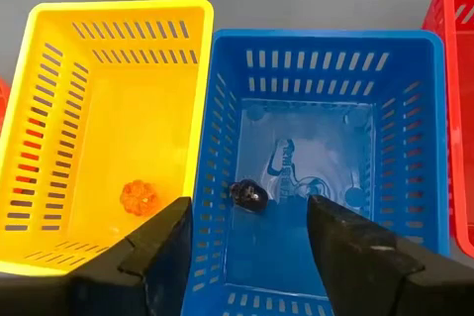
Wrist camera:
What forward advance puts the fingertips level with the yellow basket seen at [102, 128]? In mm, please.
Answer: 130 millimetres in the pointing direction.
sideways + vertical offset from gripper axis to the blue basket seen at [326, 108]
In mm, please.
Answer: The move is 59 millimetres right and 15 millimetres up.
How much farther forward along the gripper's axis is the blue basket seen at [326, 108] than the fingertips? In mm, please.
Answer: Approx. 112 millimetres.
